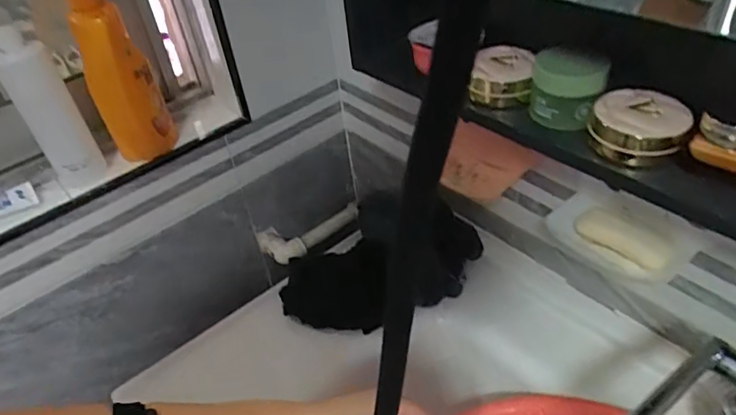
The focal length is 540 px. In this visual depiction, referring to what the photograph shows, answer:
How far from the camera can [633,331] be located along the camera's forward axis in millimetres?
628

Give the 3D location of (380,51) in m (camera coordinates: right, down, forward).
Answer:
(0.017, -0.208, 0.719)

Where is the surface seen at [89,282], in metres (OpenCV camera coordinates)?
(-0.395, 0.106, 0.765)

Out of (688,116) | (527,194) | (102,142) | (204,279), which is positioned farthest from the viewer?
(204,279)

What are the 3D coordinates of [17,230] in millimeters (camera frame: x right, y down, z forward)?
(-435, 28, 668)

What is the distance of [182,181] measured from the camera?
819 mm

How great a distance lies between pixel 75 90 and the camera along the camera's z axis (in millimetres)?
736

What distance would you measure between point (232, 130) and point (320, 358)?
1.228 ft

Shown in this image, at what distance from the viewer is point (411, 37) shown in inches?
23.81

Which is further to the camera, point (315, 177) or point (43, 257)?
point (315, 177)

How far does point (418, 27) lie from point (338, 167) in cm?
44.5

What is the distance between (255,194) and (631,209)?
60.9 centimetres

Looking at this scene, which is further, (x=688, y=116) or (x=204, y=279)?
(x=204, y=279)

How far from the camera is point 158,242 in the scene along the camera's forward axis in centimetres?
83.9

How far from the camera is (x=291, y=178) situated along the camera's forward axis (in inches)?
39.09

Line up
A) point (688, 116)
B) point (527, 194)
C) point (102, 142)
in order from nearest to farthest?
1. point (688, 116)
2. point (527, 194)
3. point (102, 142)

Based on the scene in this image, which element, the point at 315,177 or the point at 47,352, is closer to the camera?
the point at 47,352

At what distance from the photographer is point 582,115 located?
474 mm

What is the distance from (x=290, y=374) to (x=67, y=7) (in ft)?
1.722

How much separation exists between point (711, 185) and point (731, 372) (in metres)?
0.152

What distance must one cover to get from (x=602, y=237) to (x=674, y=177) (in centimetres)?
14.4

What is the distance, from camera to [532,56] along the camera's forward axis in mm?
507

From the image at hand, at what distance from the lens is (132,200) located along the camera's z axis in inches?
29.88
